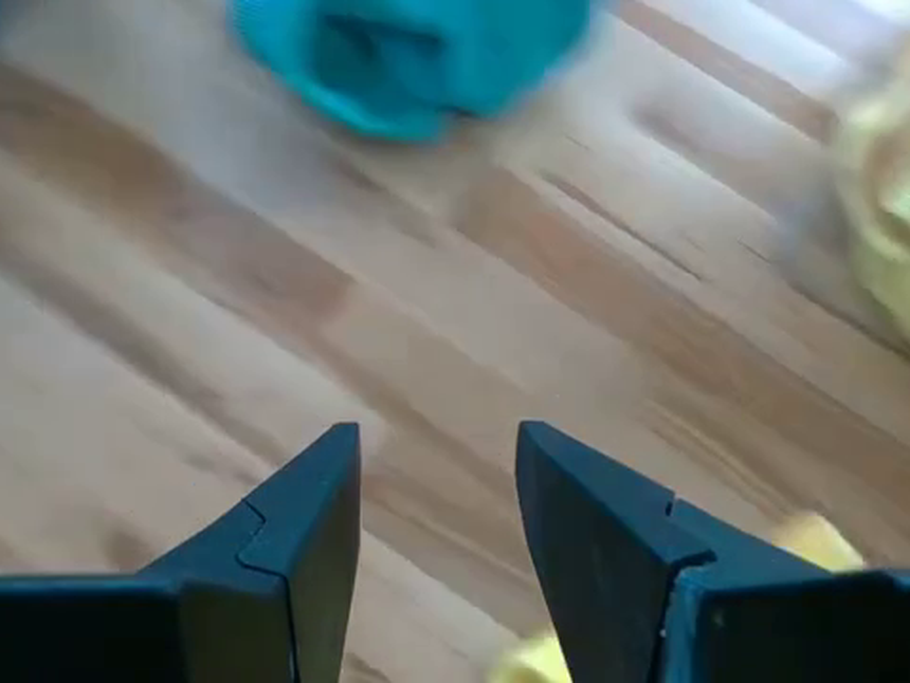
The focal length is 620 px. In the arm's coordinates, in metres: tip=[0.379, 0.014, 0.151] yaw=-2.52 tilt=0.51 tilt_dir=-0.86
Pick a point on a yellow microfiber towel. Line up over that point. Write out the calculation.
Yellow microfiber towel: pixel (808, 537)
Spot straight below the gripper: (429, 438)
Error right in the image: about 0.165 m
Error up in the image: about -0.042 m
Image right, in the arm's axes = (cos(yaw), sin(yaw)) = (cos(-2.52), sin(-2.52)) = (-0.813, -0.582)
Image up, in the arm's axes = (-sin(yaw), cos(yaw)) = (0.582, -0.813)
Move = error right * image right + error up * image up = 0.165 * (-0.813, -0.582) + (-0.042) * (0.582, -0.813) = (-0.159, -0.062) m
Target = tip + move = (0.379, 0.014) + (-0.159, -0.062) = (0.220, -0.048) m
Distance to move = sqrt((-0.159)^2 + (-0.062)^2) = 0.171 m
Already lined up (within 0.02 m)? 0.171 >= 0.02, so no
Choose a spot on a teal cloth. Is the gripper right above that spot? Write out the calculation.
Teal cloth: pixel (391, 63)
Spot straight below the gripper: (429, 438)
Error right in the image: about -0.015 m
Error up in the image: about 0.159 m
Image right, in the arm's axes = (cos(yaw), sin(yaw)) = (cos(-2.52), sin(-2.52)) = (-0.813, -0.582)
Image up, in the arm's axes = (-sin(yaw), cos(yaw)) = (0.582, -0.813)
Move = error right * image right + error up * image up = -0.015 * (-0.813, -0.582) + 0.159 * (0.582, -0.813) = (0.105, -0.121) m
Target = tip + move = (0.379, 0.014) + (0.105, -0.121) = (0.484, -0.107) m
Distance to move = sqrt(0.105^2 + (-0.121)^2) = 0.160 m
Lined up (within 0.02 m)? 0.160 >= 0.02, so no
